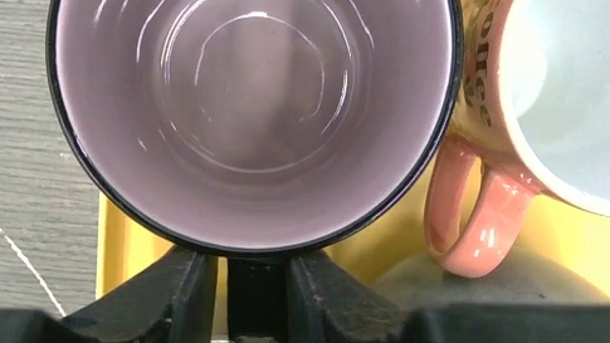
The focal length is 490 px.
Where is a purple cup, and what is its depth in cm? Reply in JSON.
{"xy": [254, 50], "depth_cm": 14.0}
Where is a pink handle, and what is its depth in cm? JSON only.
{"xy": [491, 223], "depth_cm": 12.6}
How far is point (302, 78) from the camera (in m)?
0.14
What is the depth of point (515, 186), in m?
0.12
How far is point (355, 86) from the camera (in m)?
0.14
